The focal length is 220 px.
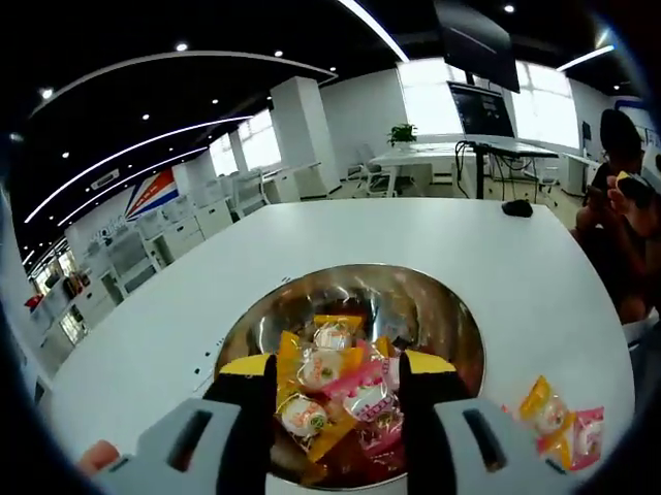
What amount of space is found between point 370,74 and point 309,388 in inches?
209.74

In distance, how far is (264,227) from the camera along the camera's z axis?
2.388ft

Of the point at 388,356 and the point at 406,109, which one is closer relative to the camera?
the point at 388,356

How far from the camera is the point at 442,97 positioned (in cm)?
319.7

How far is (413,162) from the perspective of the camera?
1829mm

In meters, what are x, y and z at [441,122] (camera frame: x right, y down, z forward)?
(2.112, -2.651, 3.522)

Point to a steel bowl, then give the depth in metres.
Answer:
(439,304), 0.164 metres

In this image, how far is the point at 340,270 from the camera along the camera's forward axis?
226mm

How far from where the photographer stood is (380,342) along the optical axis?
17.2 centimetres

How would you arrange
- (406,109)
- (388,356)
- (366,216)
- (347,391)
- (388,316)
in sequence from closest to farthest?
(347,391), (388,356), (388,316), (366,216), (406,109)

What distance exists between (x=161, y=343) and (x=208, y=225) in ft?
6.538

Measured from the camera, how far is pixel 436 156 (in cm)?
168.9

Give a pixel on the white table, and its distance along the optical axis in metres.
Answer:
(413, 237), 0.440 metres

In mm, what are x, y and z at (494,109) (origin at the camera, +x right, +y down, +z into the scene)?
(647, -589, 580)

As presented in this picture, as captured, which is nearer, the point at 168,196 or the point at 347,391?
the point at 347,391

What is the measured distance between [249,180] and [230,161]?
13.973ft

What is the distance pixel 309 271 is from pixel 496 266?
337 millimetres

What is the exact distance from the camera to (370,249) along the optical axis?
43.6 cm

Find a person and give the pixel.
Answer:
(620, 196)

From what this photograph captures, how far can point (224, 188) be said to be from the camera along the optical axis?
2.159 m
